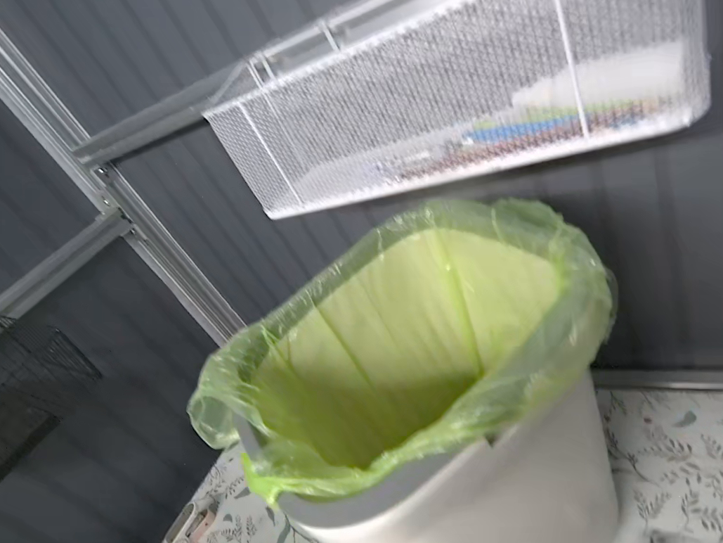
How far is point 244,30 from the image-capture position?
53.7 centimetres

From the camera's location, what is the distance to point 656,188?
41.7 cm

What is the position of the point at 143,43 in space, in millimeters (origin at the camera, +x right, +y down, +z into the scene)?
(-248, -248, 618)

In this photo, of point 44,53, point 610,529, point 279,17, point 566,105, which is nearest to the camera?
point 566,105

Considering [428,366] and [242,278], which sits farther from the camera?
[242,278]

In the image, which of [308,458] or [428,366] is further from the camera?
[428,366]

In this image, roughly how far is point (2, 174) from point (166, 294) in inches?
10.64

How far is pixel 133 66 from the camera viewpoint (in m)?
0.65

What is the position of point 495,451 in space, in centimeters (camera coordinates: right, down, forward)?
(7.3, 9.1, 24.1)

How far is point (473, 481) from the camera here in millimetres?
241

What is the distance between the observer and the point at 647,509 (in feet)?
1.38

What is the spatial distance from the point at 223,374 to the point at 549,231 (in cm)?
27.1

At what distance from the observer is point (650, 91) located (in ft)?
0.90

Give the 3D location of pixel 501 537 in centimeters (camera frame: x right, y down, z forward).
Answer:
(9.9, 17.6, 31.1)

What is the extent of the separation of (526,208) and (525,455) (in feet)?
0.58

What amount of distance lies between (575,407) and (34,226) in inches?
30.52

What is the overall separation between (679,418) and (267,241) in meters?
0.60

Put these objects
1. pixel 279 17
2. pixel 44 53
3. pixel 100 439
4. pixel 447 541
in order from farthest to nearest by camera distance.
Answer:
pixel 100 439 > pixel 44 53 > pixel 279 17 > pixel 447 541

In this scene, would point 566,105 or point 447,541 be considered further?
point 566,105

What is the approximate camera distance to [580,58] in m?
0.28

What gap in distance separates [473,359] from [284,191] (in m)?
0.26

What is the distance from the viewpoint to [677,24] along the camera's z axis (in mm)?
247

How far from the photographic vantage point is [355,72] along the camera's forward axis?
37.0 centimetres
